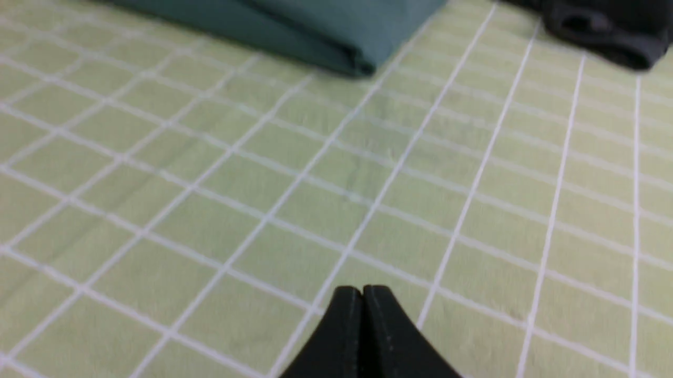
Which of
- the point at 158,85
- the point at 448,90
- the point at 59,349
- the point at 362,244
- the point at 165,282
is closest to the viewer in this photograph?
the point at 59,349

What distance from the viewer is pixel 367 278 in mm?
239

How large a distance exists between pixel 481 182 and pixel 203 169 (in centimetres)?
17.0

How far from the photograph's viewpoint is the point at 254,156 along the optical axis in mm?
290

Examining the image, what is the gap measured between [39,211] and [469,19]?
1.295 feet

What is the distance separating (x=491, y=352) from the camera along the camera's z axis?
22.0 centimetres

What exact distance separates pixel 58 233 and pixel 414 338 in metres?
0.21

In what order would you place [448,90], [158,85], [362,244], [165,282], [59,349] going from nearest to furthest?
[59,349] < [165,282] < [362,244] < [158,85] < [448,90]

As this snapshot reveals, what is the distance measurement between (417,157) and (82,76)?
241 millimetres

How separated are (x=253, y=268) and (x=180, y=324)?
42mm

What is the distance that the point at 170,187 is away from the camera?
265 mm

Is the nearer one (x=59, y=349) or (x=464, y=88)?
(x=59, y=349)

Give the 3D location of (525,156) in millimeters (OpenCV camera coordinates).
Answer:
(122, -28, 325)

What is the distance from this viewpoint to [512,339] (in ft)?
0.74

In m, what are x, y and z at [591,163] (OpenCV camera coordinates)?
(0.168, -0.024, 0.329)

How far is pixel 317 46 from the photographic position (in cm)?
36.0

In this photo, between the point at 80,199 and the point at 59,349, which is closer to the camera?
the point at 59,349

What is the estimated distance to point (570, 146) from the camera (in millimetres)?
340

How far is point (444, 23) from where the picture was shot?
451 mm

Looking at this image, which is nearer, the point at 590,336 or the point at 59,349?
the point at 59,349

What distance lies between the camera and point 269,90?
34.3 centimetres

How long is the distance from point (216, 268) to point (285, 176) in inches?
2.89

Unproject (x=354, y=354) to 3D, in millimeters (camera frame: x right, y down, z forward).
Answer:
(1, 27, 84)
